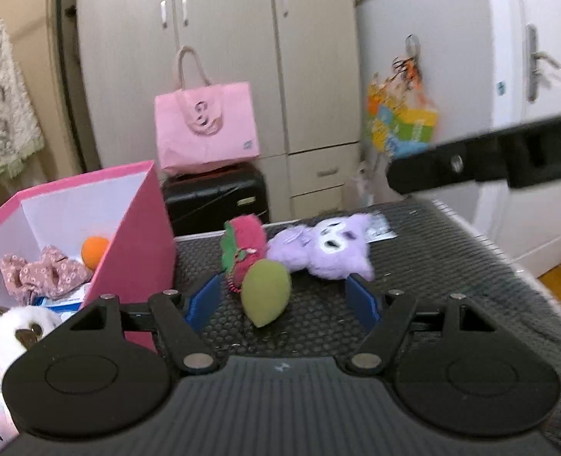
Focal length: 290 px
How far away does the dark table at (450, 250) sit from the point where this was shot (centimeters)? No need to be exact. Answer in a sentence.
From the lens, the dark table at (450, 250) is about 28 centimeters away.
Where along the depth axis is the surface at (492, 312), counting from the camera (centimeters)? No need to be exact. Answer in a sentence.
The range from the camera to the surface at (492, 312) is 20 centimeters.
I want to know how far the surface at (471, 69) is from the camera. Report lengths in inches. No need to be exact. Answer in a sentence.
Along the camera's viewing axis, the surface at (471, 69) is 20 inches out.
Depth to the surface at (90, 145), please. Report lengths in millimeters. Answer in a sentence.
Along the camera's viewing axis, the surface at (90, 145) is 1007 millimeters out.
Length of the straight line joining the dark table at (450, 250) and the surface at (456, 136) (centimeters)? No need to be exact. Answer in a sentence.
The real-world distance between the dark table at (450, 250) and the surface at (456, 136) is approximately 54 centimeters.
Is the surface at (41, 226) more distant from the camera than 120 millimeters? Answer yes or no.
yes
